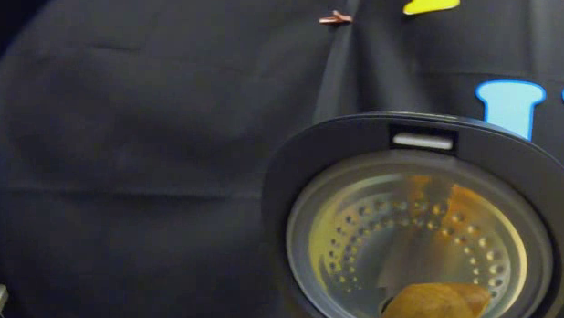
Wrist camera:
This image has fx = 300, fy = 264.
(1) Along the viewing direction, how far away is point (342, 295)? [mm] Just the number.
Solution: 213
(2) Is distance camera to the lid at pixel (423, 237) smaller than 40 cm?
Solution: Yes
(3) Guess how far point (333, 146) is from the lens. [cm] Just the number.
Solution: 16.7
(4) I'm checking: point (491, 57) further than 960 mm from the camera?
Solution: No
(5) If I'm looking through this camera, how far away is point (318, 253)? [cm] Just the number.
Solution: 21.3
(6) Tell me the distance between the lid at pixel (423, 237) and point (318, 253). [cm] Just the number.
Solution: 8.3
